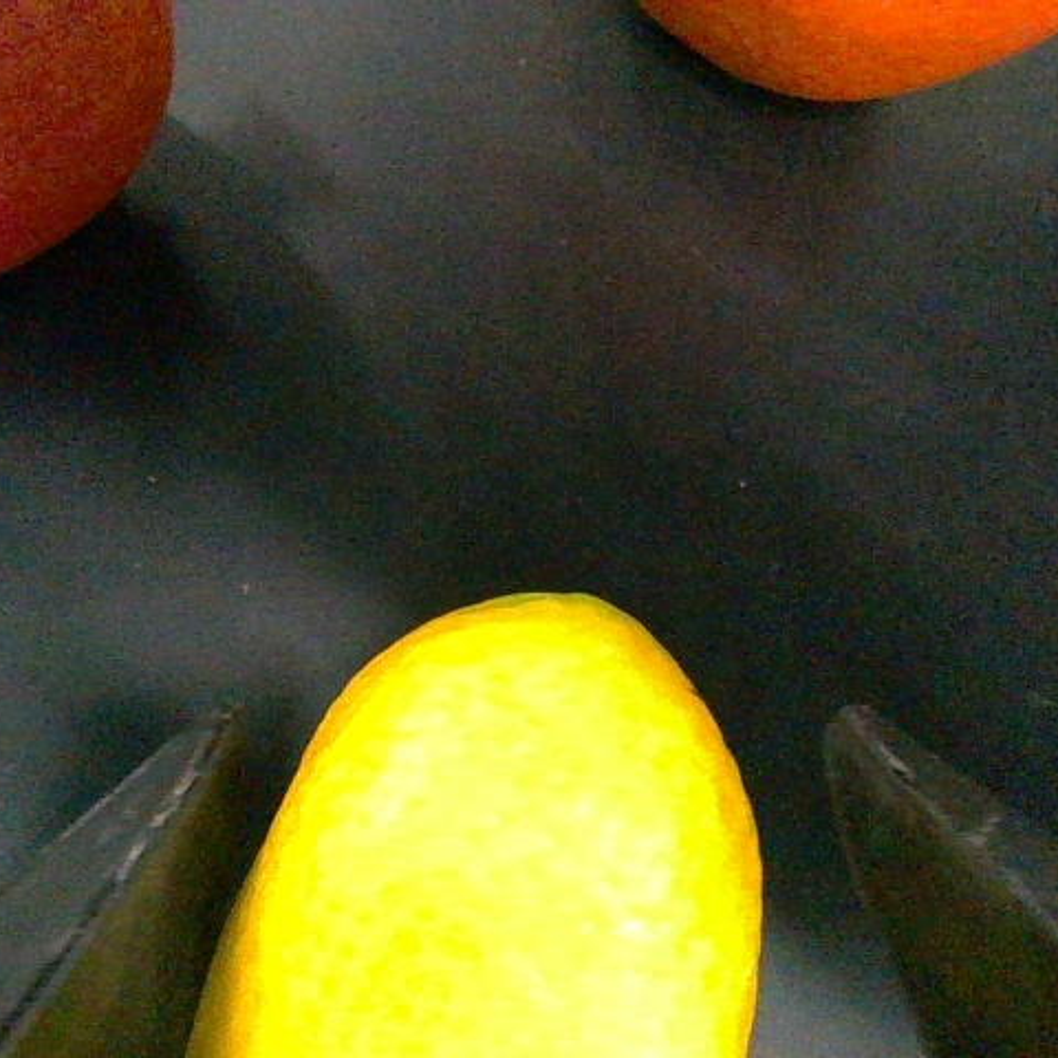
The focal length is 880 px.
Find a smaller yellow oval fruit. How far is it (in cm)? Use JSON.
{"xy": [510, 865], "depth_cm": 7.0}
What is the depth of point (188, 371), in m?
0.133
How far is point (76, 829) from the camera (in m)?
0.077
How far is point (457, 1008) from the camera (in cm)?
6.6
